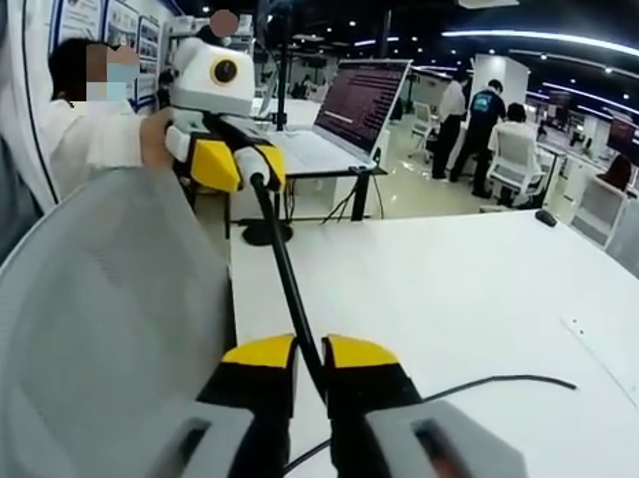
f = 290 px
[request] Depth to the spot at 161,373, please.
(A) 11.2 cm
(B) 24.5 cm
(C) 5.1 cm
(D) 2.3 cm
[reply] B
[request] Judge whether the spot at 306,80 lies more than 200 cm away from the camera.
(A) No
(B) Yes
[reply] B
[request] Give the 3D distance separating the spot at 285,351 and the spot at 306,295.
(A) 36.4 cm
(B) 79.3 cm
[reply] A
